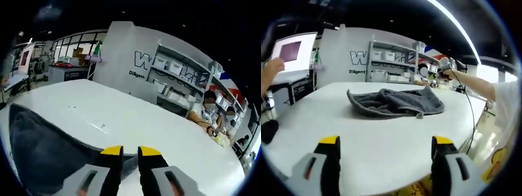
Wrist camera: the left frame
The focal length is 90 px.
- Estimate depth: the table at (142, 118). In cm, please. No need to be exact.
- 55 cm
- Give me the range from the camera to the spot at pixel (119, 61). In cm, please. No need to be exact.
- 234 cm
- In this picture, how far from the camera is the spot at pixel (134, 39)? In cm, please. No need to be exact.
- 201 cm
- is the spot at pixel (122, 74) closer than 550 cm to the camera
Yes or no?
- yes
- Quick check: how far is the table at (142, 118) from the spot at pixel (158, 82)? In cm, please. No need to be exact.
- 160 cm
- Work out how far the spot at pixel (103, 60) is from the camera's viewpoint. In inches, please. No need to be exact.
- 94 in
